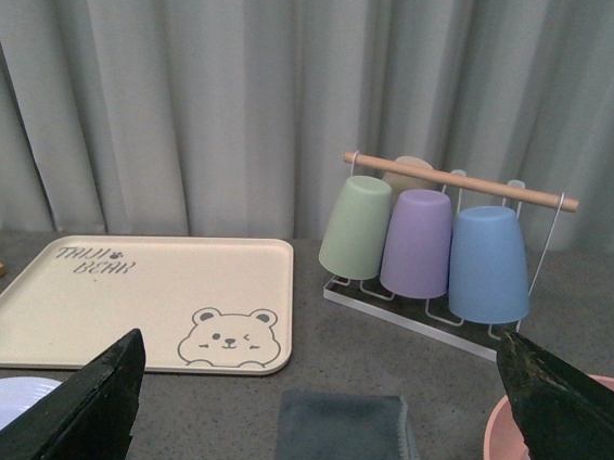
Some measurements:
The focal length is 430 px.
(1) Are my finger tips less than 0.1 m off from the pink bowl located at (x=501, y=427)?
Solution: No.
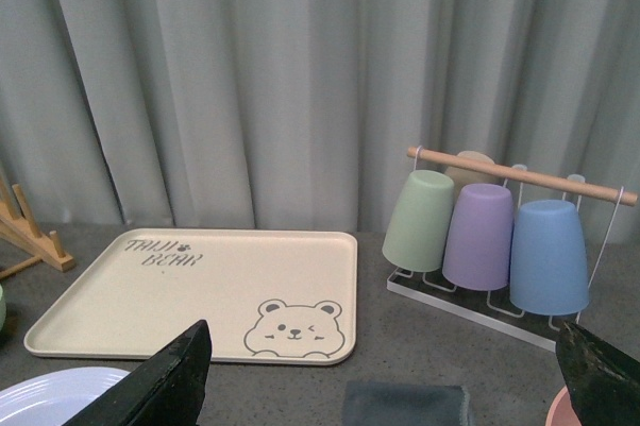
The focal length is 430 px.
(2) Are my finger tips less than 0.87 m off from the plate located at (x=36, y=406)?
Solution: Yes.
